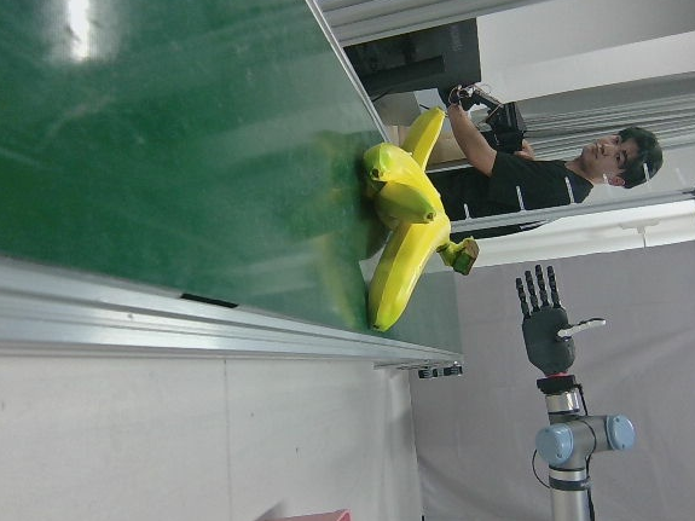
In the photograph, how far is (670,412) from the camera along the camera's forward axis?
1534 mm

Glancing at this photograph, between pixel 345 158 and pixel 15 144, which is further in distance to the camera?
pixel 345 158

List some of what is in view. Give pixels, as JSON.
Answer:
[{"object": "person", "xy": [543, 167]}]

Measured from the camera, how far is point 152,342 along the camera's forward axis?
0.193 meters

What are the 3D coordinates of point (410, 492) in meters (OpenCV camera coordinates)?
(0.179, 0.660, 1.576)

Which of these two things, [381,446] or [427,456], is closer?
[381,446]

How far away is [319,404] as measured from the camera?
0.943 meters

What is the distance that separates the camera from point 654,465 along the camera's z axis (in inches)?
60.04

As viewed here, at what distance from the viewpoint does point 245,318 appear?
0.261 meters

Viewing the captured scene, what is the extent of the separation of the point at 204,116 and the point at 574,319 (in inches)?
63.38

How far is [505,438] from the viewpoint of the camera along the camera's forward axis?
1.644 m

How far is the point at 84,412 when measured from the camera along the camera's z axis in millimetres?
434

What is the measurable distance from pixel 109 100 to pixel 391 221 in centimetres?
43.3

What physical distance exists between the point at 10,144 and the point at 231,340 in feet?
0.413

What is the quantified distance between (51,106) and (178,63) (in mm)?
80

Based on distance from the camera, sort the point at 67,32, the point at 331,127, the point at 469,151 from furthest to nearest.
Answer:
the point at 469,151, the point at 331,127, the point at 67,32

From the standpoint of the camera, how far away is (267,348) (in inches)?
11.13

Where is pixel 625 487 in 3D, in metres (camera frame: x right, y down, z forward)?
(0.781, 0.639, 1.538)
